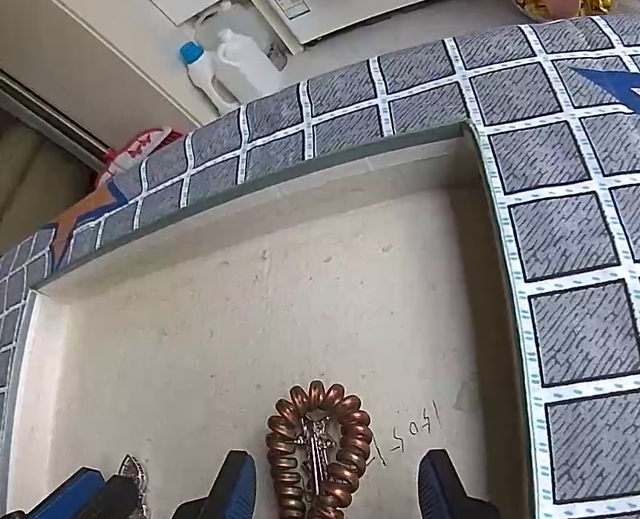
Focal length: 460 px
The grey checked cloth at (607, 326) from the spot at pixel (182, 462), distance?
approx. 18.5cm

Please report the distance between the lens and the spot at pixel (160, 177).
approx. 29.7cm

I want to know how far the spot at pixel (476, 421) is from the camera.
approx. 13.8cm

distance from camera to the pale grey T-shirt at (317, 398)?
not found

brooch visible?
yes

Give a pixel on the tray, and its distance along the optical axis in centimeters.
(258, 187), 19.7cm

